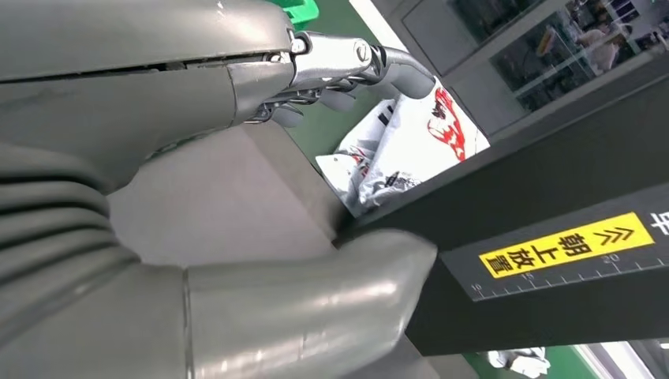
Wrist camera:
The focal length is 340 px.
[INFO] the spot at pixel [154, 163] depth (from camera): 23.4 centimeters.
